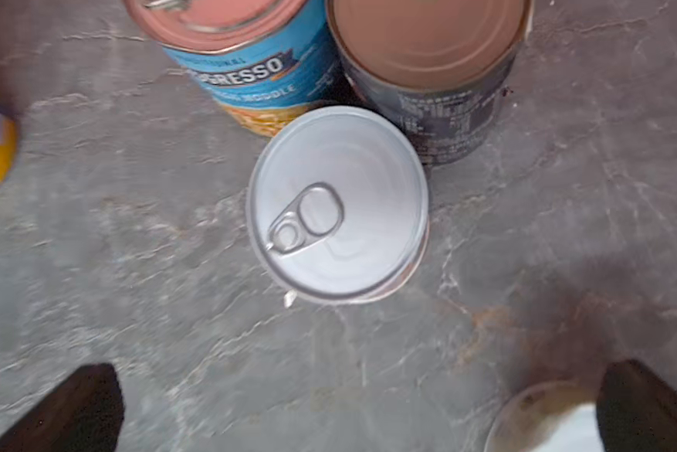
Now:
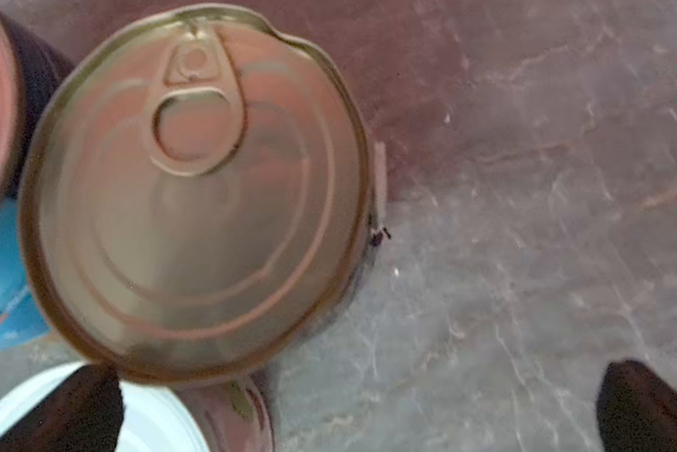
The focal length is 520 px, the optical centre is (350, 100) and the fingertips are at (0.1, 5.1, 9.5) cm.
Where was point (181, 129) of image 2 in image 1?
out of view
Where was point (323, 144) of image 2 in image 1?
out of view
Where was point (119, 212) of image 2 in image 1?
[378, 7]
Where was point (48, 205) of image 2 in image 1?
out of view
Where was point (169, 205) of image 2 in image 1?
[408, 4]
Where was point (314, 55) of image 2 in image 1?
out of view
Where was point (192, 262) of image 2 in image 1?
[423, 34]
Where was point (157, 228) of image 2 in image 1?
[401, 15]
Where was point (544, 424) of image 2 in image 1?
[627, 204]
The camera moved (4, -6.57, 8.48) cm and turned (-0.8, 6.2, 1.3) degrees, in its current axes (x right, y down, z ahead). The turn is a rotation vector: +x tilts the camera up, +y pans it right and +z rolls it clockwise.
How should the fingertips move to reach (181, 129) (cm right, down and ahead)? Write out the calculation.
Match in image 1: out of view, so can't triangulate
Estimated depth ~ 11.3 cm
Right of the camera = (x - centre x) * depth / focal length = (181 - 350) * 11.3 / 520 = -3.7 cm
Down from the camera = (y - centre y) * depth / focal length = (129 - 100) * 11.3 / 520 = 0.6 cm
Offset = (right, down, depth) - fingertips = (-3.7, 0.6, 11.3) - (0.1, 5.1, 9.5) = (-3.8, -4.5, 1.8) cm
Between the fingers? no
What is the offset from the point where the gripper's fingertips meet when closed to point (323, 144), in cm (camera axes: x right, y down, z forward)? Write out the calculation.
Match in image 1: out of view, so can't triangulate
Estimated depth ~ 11.0 cm
Right of the camera = (x - centre x) * depth / focal length = (323 - 350) * 11.0 / 520 = -0.6 cm
Down from the camera = (y - centre y) * depth / focal length = (144 - 100) * 11.0 / 520 = 0.9 cm
Offset = (right, down, depth) - fingertips = (-0.6, 0.9, 11.0) - (0.1, 5.1, 9.5) = (-0.7, -4.2, 1.5) cm
Between the fingers? no
